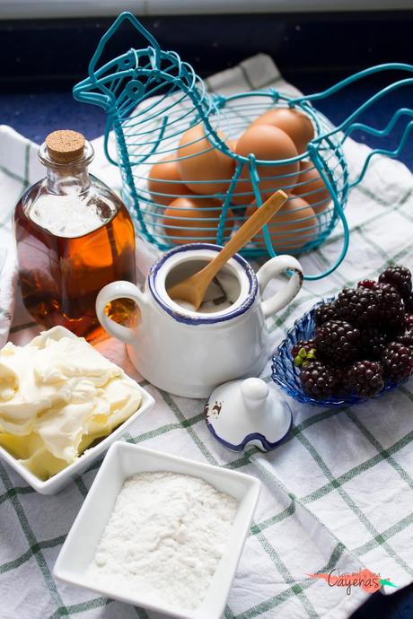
Prompt: What distance is there between the white ceramic sugar pot at column 202, row 331 and the wooden spoon at column 231, row 248?
Response: roughly 2.4 inches

Prompt: Set the gripper width for the glass bottle with amber liquid: how wide is it?
Response: roughly 3.0 inches

Prompt: is the white ceramic sugar pot over 2 inches wide
Yes or no?
Response: yes

Prompt: check: width of the brown egg at column 269, row 152 < 0.9 inches? Yes or no?
Response: no

Prompt: Set the gripper width for the white rectangular dish at column 103, row 509: how wide is it?
Response: roughly 4.2 inches

